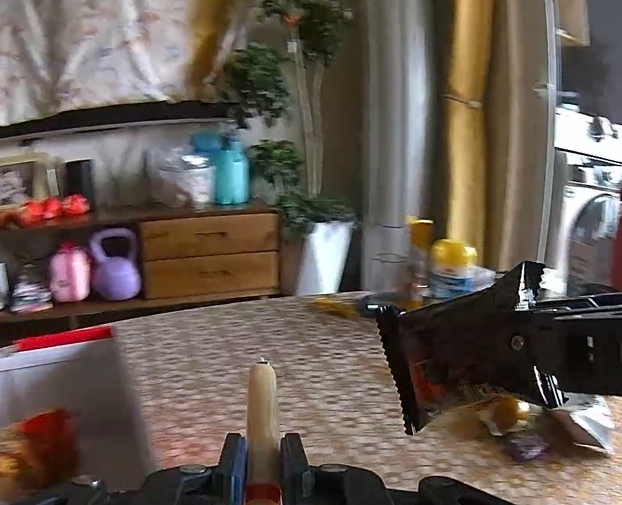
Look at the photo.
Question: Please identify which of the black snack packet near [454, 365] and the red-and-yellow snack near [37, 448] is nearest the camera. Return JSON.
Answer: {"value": "black snack packet"}

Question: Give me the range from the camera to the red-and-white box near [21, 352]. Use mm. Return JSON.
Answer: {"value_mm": 335}

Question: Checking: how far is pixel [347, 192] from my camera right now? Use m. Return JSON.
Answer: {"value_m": 1.995}

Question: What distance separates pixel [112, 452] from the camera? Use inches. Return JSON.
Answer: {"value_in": 13.9}

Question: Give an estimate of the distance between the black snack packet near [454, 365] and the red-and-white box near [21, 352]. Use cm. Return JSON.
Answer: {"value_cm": 33.0}

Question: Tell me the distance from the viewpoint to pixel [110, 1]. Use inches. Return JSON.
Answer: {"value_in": 60.5}

